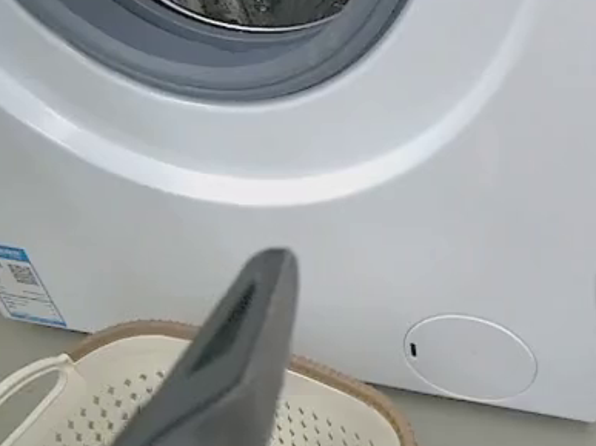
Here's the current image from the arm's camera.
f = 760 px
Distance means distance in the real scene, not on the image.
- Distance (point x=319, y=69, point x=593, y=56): 18.1 centimetres.
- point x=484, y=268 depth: 54.4 centimetres.
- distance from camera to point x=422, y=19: 45.5 centimetres.
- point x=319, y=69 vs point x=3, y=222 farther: Point x=3, y=222.
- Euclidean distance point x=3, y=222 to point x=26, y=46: 19.2 centimetres.
